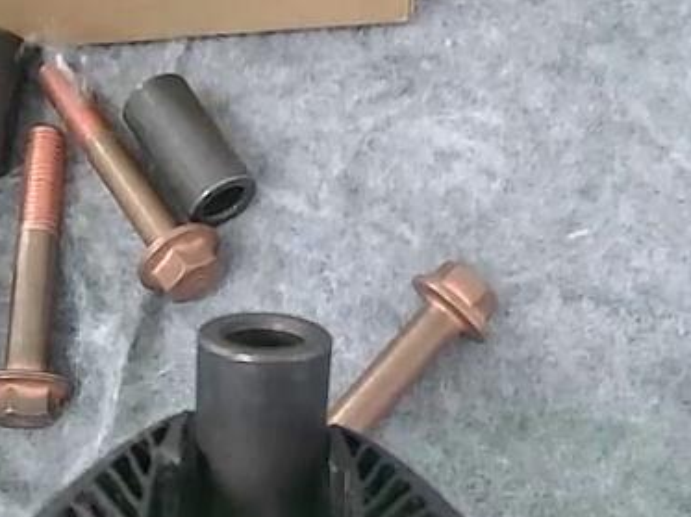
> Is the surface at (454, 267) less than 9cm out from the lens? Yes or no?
no
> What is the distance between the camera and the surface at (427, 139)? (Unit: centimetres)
21.1cm
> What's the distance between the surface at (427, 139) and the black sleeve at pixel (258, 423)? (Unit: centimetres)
11.6cm
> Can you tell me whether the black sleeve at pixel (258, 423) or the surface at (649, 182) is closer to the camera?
the black sleeve at pixel (258, 423)
